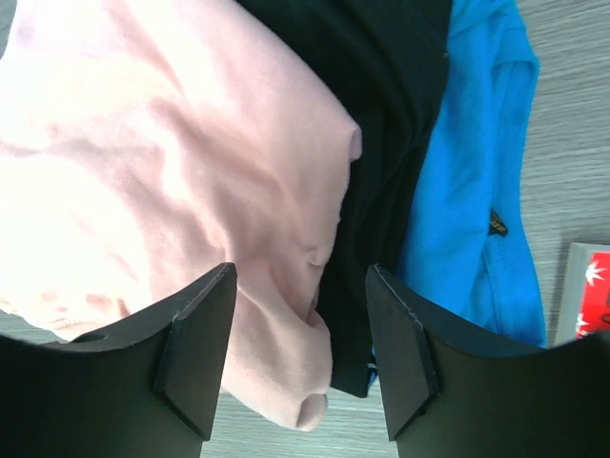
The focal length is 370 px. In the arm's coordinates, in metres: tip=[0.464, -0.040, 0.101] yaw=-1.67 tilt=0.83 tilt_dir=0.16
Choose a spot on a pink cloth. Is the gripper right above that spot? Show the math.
Pink cloth: pixel (174, 145)
Where the gripper would land: (301, 272)
Offset right in the image ~ -0.061 m
Offset up in the image ~ 0.053 m
Image right, in the arm's axes = (cos(yaw), sin(yaw)) = (cos(-1.67), sin(-1.67)) = (-0.099, -0.995)
Image up, in the arm's axes = (-sin(yaw), cos(yaw)) = (0.995, -0.099)
Move = offset right * image right + offset up * image up = -0.061 * (-0.099, -0.995) + 0.053 * (0.995, -0.099) = (0.059, 0.055) m
Target = tip + move = (0.464, -0.040) + (0.059, 0.055) = (0.523, 0.015) m
Distance to move = sqrt(0.059**2 + 0.055**2) = 0.081 m
Lined up (within 0.02 m)? 0.081 >= 0.02, so no
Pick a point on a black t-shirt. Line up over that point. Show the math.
Black t-shirt: pixel (376, 52)
Where the gripper would land: (301, 272)
Offset right in the image ~ 0.027 m
Offset up in the image ~ 0.090 m
Image right, in the arm's axes = (cos(yaw), sin(yaw)) = (cos(-1.67), sin(-1.67)) = (-0.099, -0.995)
Image up, in the arm's axes = (-sin(yaw), cos(yaw)) = (0.995, -0.099)
Move = offset right * image right + offset up * image up = 0.027 * (-0.099, -0.995) + 0.090 * (0.995, -0.099) = (0.087, -0.036) m
Target = tip + move = (0.464, -0.040) + (0.087, -0.036) = (0.551, -0.076) m
Distance to move = sqrt(0.087**2 + (-0.036)**2) = 0.094 m
Lined up before the move (within 0.02 m)? 0.094 >= 0.02, so no
